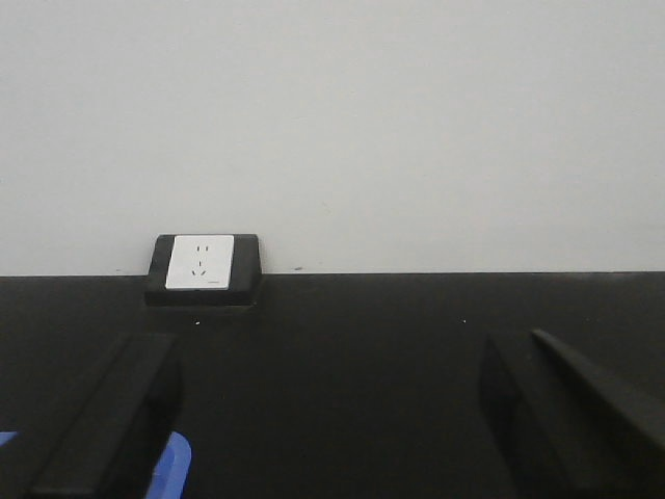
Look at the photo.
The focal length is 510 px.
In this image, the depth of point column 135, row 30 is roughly 25.7 in.
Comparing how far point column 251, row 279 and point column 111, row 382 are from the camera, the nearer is point column 111, row 382.
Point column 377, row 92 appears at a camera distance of 26.8 in.
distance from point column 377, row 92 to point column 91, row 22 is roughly 14.7 in
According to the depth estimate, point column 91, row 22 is 25.6 in from the camera.
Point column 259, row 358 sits 23.6 in from the camera.
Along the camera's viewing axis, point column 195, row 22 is 25.6 in out.
